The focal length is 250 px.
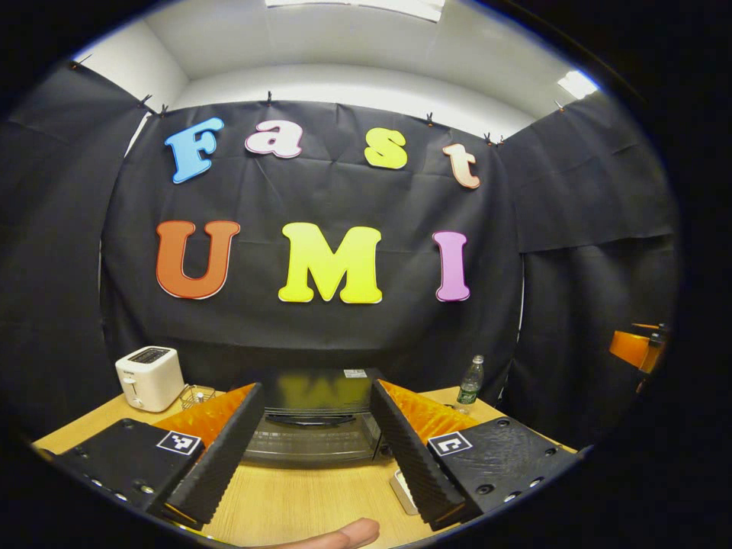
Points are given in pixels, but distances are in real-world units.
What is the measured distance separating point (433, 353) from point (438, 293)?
23.6cm

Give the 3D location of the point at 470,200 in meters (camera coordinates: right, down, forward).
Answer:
(0.436, -0.338, 0.891)

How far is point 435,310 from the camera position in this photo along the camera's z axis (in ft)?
2.633

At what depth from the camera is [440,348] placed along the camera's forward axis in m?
0.807

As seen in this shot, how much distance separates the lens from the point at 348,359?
27.65 inches

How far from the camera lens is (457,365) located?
2.723 ft

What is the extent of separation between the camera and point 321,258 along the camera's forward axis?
0.720 m

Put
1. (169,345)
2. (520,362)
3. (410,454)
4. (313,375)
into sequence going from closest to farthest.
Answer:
(410,454)
(313,375)
(169,345)
(520,362)

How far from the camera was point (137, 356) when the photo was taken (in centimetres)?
36.2

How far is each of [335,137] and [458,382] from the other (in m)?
1.161

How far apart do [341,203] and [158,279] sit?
66.5 cm

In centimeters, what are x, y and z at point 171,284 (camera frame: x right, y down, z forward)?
(-58.4, 3.0, 56.5)

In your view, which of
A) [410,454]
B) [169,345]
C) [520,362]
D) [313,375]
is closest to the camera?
[410,454]

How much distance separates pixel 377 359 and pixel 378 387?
0.638 m

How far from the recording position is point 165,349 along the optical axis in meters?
0.465

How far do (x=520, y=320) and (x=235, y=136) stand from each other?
1427 mm

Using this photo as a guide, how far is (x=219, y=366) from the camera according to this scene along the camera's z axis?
0.589 metres

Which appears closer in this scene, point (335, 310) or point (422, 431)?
point (422, 431)

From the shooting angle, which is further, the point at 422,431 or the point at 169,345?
the point at 169,345

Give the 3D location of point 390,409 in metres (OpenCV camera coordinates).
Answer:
(0.016, 0.078, 0.108)

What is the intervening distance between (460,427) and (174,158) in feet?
3.442

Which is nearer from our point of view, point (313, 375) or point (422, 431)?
point (422, 431)

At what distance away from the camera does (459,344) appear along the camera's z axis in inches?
32.79
